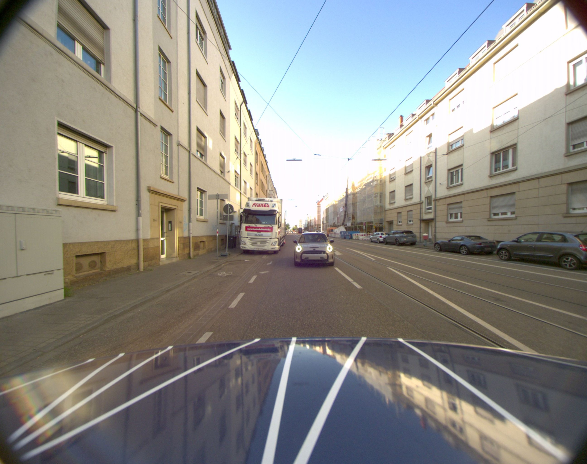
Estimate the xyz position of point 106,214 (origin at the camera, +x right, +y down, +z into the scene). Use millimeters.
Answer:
(-5262, -557, 5755)

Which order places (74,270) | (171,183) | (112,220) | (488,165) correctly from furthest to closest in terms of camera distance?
1. (488,165)
2. (171,183)
3. (112,220)
4. (74,270)

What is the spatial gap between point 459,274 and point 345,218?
39.5 m

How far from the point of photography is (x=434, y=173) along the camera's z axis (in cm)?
2125

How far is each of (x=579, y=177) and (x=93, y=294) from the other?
20.7 meters

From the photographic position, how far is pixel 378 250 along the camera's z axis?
16.5 m

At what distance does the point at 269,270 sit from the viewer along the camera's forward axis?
8722 millimetres

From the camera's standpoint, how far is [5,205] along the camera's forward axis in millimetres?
3770

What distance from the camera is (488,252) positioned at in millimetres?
12230

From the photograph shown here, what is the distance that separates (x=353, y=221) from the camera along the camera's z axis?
42.0m

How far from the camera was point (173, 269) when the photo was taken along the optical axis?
8.27 meters

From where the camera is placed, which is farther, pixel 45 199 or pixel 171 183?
pixel 171 183

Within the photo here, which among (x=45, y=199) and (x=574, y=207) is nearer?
(x=45, y=199)

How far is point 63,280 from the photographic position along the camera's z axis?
455 centimetres

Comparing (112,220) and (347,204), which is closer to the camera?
(112,220)

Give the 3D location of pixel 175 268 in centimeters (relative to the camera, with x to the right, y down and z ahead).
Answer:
(-483, 140, 838)

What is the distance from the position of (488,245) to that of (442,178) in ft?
33.3

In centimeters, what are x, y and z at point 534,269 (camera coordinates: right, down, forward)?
(1013, 149, 872)

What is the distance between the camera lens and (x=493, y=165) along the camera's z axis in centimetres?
1517

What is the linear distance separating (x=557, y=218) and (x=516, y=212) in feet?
6.94

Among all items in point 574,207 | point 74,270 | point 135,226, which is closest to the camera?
point 74,270

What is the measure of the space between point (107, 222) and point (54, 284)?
7.67ft

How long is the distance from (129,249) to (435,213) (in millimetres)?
24557
